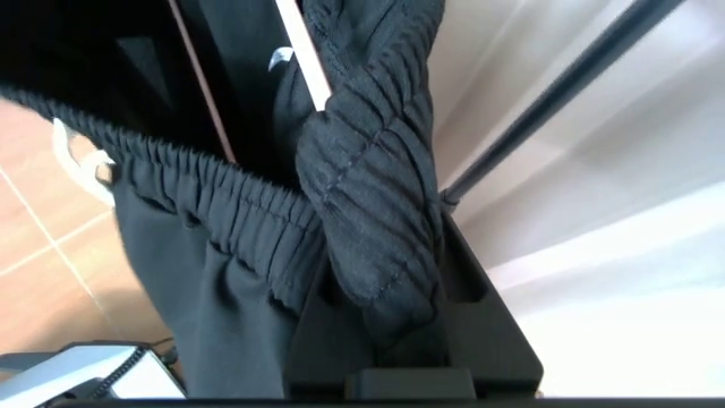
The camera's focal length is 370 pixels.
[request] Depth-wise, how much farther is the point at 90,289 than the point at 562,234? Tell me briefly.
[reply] 369 mm, approximately.
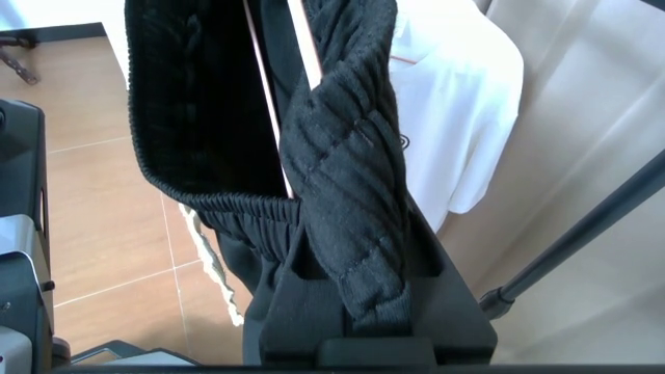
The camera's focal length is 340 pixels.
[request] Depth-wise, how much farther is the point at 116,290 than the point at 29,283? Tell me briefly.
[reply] 895 mm, approximately.
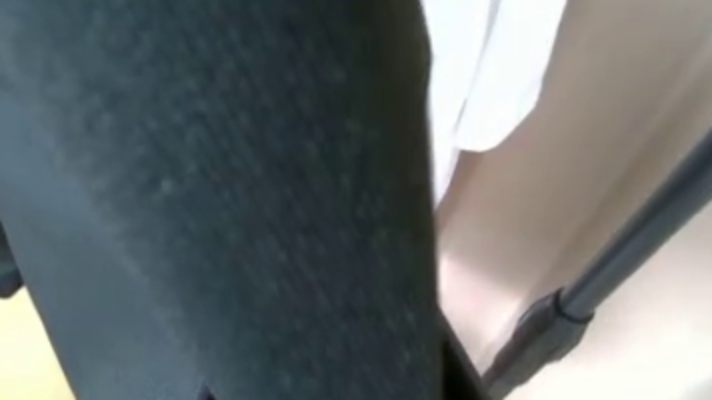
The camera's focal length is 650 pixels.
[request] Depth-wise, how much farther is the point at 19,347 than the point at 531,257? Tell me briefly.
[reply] 352 mm, approximately.
